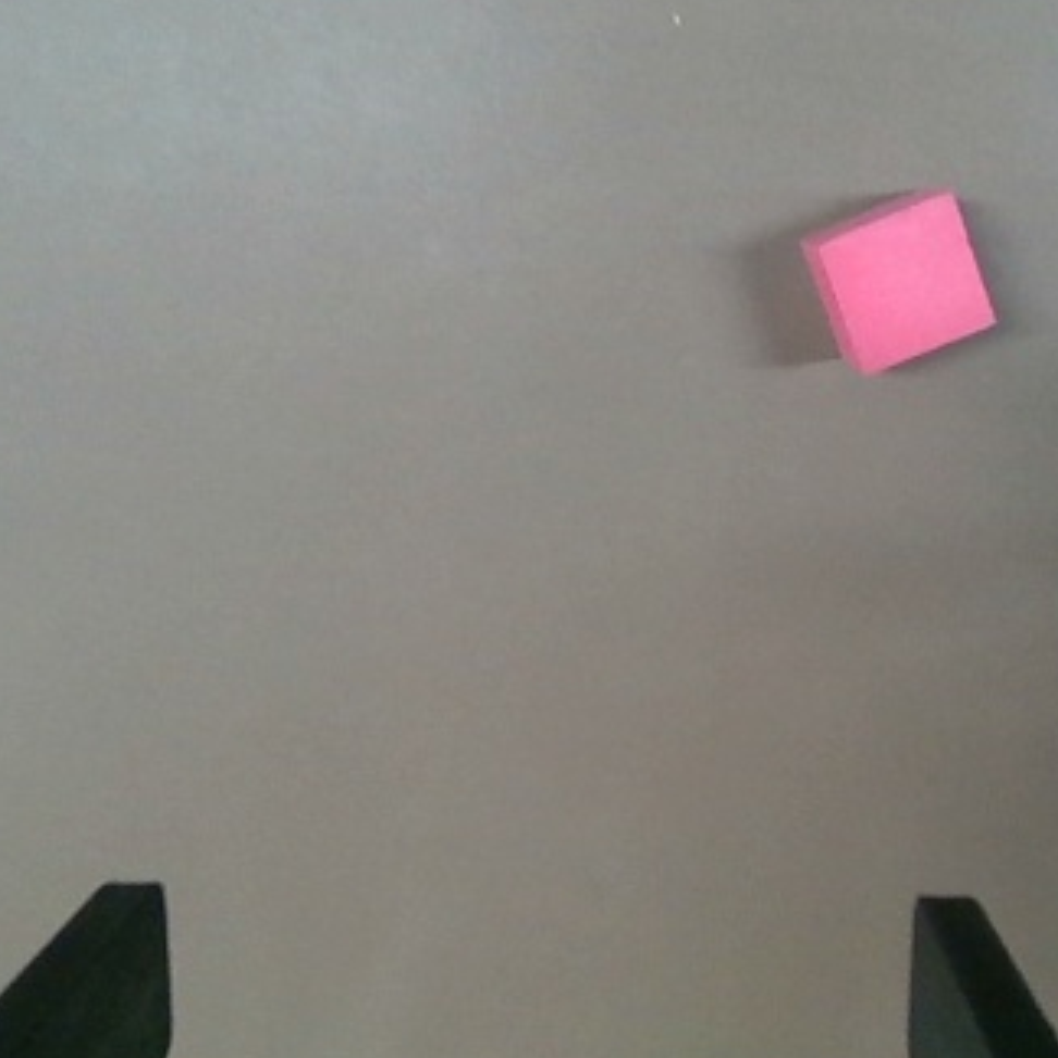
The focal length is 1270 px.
(1) Any idea how wide the pink cube is?
Solution: about 6.3 cm
